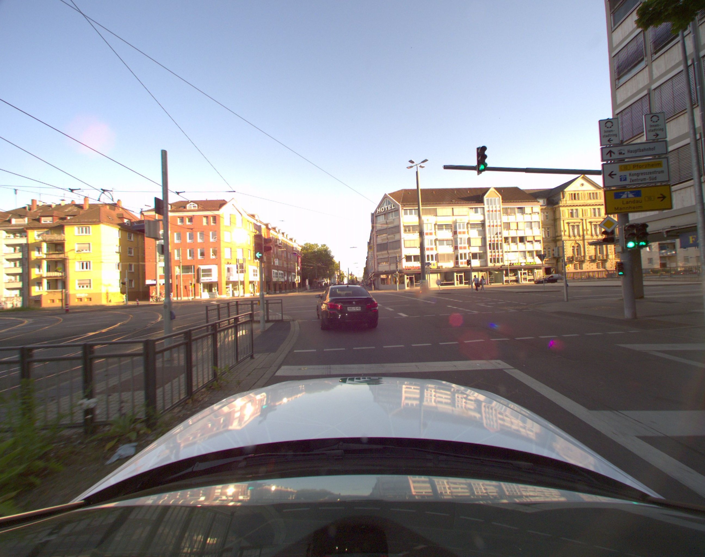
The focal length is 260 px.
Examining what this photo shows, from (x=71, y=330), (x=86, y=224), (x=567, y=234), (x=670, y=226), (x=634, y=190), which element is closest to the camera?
(x=634, y=190)

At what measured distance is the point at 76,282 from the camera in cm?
4819

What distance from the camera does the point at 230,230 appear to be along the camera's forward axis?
52895mm

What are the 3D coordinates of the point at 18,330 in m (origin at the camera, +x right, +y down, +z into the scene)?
(-15.82, 2.47, 12.30)

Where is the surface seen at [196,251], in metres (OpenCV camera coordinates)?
(-31.11, -4.75, 51.07)

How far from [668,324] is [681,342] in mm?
2626

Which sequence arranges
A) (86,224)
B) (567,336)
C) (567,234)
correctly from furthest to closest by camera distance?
(567,234) > (86,224) > (567,336)

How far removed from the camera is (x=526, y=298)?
1771cm

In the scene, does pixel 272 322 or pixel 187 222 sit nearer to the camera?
pixel 272 322

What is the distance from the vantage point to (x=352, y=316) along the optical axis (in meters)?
7.71

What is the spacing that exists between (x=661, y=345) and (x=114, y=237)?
71752 mm

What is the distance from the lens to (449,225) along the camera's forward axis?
54.4m

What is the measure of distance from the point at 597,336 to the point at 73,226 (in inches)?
2850

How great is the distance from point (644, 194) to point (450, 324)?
25.5 feet

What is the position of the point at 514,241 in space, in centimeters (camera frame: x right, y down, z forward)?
(3272, -736, 5505)

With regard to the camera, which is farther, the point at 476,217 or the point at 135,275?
the point at 135,275

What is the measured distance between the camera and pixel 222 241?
51652 millimetres

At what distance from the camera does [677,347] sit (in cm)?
554

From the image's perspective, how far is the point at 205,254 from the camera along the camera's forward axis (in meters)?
51.0

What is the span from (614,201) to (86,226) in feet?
233

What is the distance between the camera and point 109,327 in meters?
12.2

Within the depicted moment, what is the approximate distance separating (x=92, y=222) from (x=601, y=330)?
227ft

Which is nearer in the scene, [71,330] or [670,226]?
[670,226]
